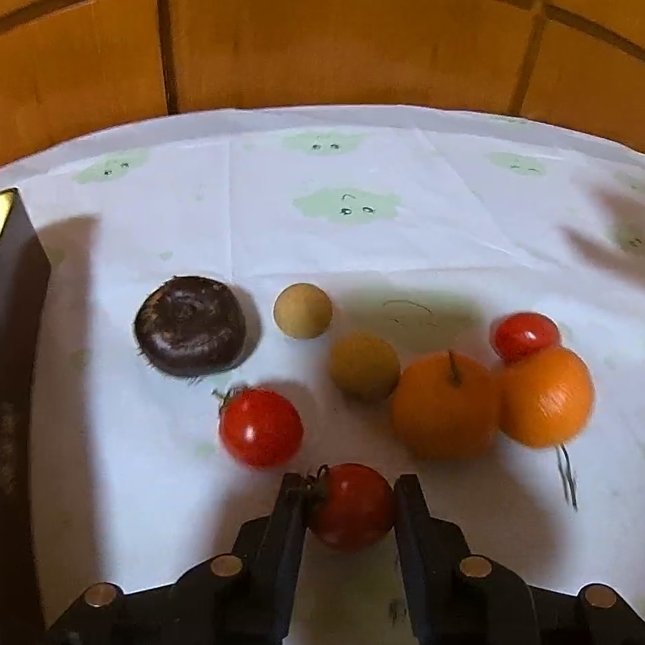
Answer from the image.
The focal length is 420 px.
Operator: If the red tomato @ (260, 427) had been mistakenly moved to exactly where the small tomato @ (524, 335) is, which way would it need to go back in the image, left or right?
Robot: left
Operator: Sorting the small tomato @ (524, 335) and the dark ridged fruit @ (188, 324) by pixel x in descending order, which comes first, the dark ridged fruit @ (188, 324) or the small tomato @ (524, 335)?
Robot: the small tomato
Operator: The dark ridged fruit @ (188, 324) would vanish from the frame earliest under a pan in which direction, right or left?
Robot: right
